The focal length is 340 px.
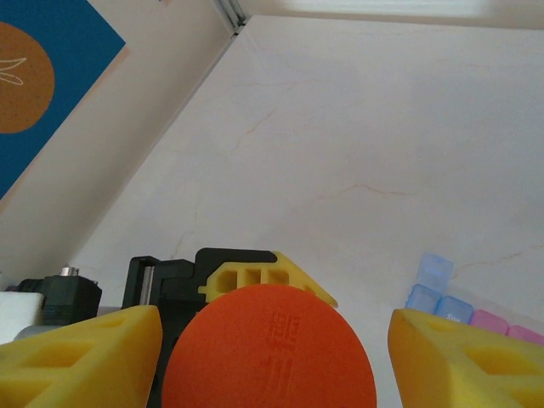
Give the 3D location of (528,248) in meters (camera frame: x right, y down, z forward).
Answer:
(0.261, 0.045, 0.335)

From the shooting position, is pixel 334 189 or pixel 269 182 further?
pixel 269 182

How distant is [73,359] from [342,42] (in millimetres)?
609

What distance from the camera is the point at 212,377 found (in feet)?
0.252

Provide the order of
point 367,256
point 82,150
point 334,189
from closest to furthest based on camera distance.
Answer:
point 367,256 → point 334,189 → point 82,150

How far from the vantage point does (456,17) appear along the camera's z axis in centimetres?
49.5

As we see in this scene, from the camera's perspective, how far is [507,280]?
12.99 inches

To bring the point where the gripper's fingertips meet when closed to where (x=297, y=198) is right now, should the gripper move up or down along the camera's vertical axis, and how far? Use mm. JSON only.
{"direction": "up", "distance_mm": 41}

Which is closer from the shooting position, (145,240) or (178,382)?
(178,382)

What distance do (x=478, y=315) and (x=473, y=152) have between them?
0.642 feet

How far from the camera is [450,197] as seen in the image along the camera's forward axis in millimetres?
387

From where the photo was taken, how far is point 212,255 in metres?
0.161

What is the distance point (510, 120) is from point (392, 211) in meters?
0.177

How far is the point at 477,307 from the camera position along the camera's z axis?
330 mm

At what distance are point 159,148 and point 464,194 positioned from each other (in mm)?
518

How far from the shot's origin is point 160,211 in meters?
0.567

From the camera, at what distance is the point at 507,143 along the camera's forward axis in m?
0.388

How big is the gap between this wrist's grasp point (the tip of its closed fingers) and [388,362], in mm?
302

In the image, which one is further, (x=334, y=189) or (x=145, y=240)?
(x=145, y=240)

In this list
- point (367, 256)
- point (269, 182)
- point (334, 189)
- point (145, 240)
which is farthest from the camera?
point (145, 240)

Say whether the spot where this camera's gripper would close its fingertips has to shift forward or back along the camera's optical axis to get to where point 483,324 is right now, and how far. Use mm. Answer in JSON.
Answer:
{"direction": "forward", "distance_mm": 209}

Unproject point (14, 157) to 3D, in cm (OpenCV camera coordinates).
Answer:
(-41.8, -7.6, 53.9)

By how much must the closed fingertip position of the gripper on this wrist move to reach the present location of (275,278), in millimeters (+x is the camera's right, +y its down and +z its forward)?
(1, 2, 66)

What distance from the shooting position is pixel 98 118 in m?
0.622

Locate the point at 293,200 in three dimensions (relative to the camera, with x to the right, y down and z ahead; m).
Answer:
(0.033, -0.005, 0.471)

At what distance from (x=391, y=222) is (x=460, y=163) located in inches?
4.28

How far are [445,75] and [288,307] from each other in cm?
49.0
